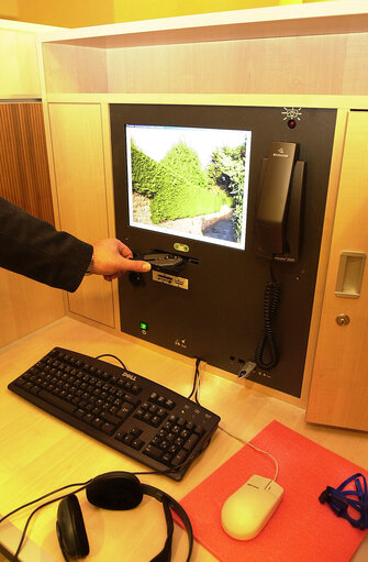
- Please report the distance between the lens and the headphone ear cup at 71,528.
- The z-distance from the camera to the headphone ear cup at 71,528 is 98.3cm.
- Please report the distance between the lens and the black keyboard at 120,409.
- The z-distance from the camera to the black keyboard at 120,409 is 121.7cm.
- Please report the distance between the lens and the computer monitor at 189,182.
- The z-distance from the camera to the computer monitor at 189,182 is 129.2cm.
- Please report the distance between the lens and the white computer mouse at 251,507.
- The z-distance from the camera to the white computer mouse at 251,507 is 102.2cm.
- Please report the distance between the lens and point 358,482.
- The z-distance from the camera to point 358,482 is 108.7cm.
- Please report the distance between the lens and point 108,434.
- The z-distance from the camera to point 108,434 is 117.8cm.
